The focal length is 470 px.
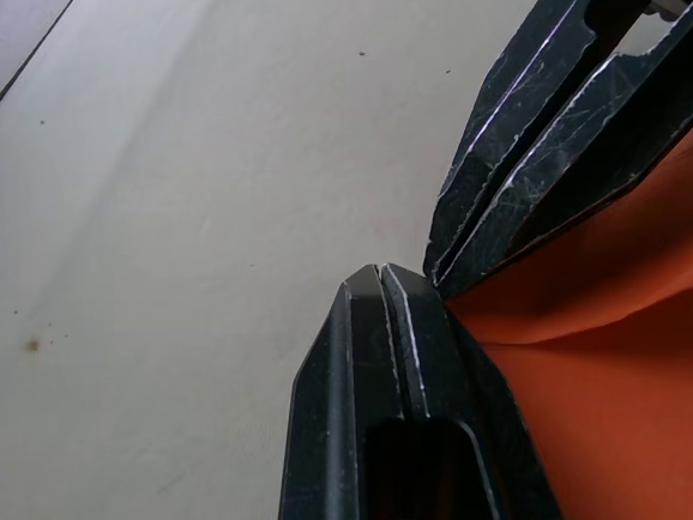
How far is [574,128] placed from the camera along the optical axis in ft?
0.233

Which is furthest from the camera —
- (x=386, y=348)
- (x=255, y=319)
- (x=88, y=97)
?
(x=88, y=97)

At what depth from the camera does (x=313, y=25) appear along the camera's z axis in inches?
5.24

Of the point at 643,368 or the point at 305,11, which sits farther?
the point at 305,11

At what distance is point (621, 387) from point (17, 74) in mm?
180

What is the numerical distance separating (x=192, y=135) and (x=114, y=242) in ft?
0.112

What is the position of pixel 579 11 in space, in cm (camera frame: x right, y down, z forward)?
(3.7, -3.9, 7.3)

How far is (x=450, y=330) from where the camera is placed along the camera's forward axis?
73 mm

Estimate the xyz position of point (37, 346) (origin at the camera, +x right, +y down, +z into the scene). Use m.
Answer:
(-0.070, 0.020, 0.106)

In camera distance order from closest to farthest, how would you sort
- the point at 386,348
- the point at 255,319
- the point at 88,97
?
the point at 386,348 < the point at 255,319 < the point at 88,97

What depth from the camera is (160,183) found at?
0.119m

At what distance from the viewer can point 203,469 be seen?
3.54 inches

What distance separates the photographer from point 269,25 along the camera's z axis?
0.135m

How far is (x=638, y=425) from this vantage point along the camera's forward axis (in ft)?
0.270

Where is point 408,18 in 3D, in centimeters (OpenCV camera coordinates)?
(1.7, -6.7, 12.9)

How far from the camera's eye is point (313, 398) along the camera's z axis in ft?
0.208

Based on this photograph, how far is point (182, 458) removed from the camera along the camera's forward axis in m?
0.091

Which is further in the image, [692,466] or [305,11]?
[305,11]

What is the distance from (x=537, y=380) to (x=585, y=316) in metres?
0.015

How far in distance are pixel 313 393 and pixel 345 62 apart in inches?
3.74

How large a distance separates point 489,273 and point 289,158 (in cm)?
5.9

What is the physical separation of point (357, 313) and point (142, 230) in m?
0.067
